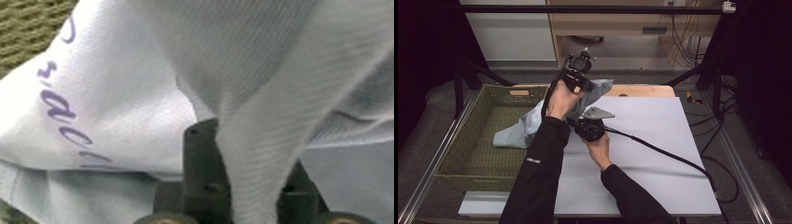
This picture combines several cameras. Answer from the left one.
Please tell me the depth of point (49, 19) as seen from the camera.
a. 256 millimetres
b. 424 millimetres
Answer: b
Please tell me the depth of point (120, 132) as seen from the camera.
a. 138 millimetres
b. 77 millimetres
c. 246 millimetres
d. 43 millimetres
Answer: a
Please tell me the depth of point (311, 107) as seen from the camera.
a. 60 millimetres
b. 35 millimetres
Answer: a
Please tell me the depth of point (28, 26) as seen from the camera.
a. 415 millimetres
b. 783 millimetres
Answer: a
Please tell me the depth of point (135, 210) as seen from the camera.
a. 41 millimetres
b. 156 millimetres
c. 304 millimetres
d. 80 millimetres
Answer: b
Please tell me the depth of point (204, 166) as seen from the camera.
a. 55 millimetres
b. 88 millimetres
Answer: b
